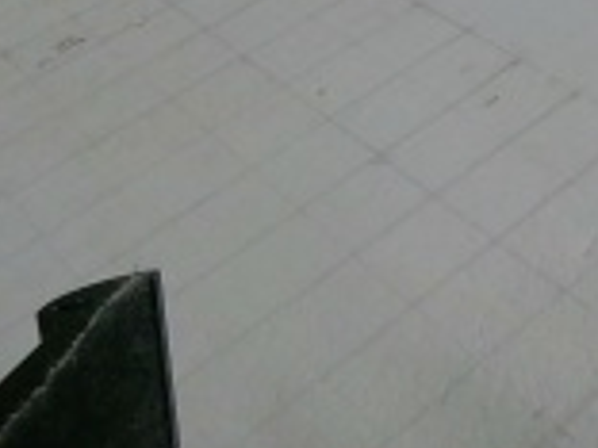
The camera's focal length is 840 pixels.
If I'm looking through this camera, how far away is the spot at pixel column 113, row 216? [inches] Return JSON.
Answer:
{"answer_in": 8.0}
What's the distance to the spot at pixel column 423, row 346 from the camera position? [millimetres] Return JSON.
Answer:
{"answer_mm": 160}
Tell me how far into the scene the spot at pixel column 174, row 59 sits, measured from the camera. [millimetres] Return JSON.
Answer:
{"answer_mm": 243}
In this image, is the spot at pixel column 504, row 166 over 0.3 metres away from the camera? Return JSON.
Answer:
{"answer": false}
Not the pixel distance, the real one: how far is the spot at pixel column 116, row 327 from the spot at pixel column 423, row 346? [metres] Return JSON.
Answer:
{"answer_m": 0.082}
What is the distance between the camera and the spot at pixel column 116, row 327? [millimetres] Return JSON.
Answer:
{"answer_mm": 93}
